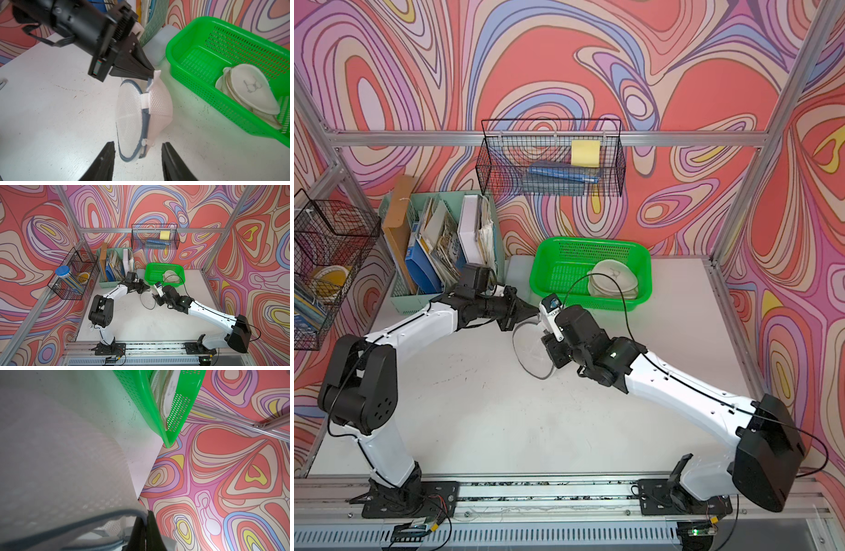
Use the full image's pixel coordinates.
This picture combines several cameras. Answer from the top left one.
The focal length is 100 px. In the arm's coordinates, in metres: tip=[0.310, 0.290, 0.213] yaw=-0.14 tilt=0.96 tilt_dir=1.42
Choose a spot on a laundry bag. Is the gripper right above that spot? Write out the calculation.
Laundry bag: at (141, 113)
Spot straight below the gripper: (140, 148)
Error right in the image ~ 0.001 m
Error up in the image ~ 0.048 m
Image right, in the arm's axes = (cos(yaw), sin(yaw)) = (cos(-0.14), sin(-0.14)) = (0.990, -0.140)
Image up, in the arm's axes = (-sin(yaw), cos(yaw)) = (0.140, 0.990)
Move = error right * image right + error up * image up = 0.001 * (0.990, -0.140) + 0.048 * (0.140, 0.990) = (0.008, 0.047) m
Goal = tip + move = (0.310, 0.290) + (0.008, 0.047) = (0.318, 0.337) m
Distance to move = sqrt(0.008**2 + 0.047**2) = 0.048 m
Lined up (within 0.02 m)? 0.048 >= 0.02, so no
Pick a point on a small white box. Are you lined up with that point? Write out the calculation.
Small white box: at (155, 48)
Spot straight below the gripper: (140, 148)
Error right in the image ~ 0.055 m
Error up in the image ~ 0.318 m
Image right, in the arm's axes = (cos(yaw), sin(yaw)) = (cos(-0.14), sin(-0.14)) = (0.990, -0.140)
Image up, in the arm's axes = (-sin(yaw), cos(yaw)) = (0.140, 0.990)
Move = error right * image right + error up * image up = 0.055 * (0.990, -0.140) + 0.318 * (0.140, 0.990) = (0.099, 0.307) m
Goal = tip + move = (0.310, 0.290) + (0.099, 0.307) = (0.409, 0.597) m
Distance to move = sqrt(0.099**2 + 0.307**2) = 0.323 m
Lined up (within 0.02 m)? 0.323 >= 0.02, so no
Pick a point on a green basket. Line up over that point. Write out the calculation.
Green basket: at (188, 51)
Spot straight below the gripper: (140, 148)
Error right in the image ~ 0.197 m
Error up in the image ~ 0.335 m
Image right, in the arm's axes = (cos(yaw), sin(yaw)) = (cos(-0.14), sin(-0.14)) = (0.990, -0.140)
Image up, in the arm's axes = (-sin(yaw), cos(yaw)) = (0.140, 0.990)
Move = error right * image right + error up * image up = 0.197 * (0.990, -0.140) + 0.335 * (0.140, 0.990) = (0.242, 0.304) m
Goal = tip + move = (0.310, 0.290) + (0.242, 0.304) = (0.552, 0.594) m
Distance to move = sqrt(0.242**2 + 0.304**2) = 0.389 m
Lined up to begin with (within 0.02 m)? 0.389 >= 0.02, so no
